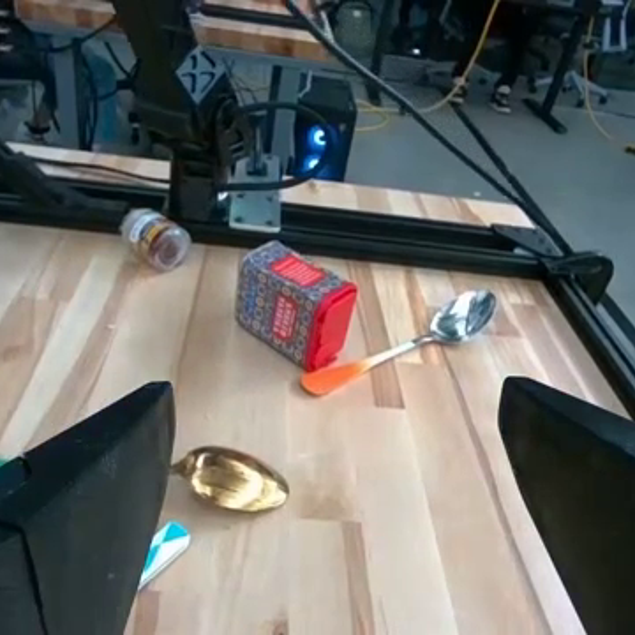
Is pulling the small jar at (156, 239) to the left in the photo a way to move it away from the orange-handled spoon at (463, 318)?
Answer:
Yes.
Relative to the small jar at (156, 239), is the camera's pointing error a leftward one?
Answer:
No.
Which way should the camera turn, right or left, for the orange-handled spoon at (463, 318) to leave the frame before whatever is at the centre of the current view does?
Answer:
Left.
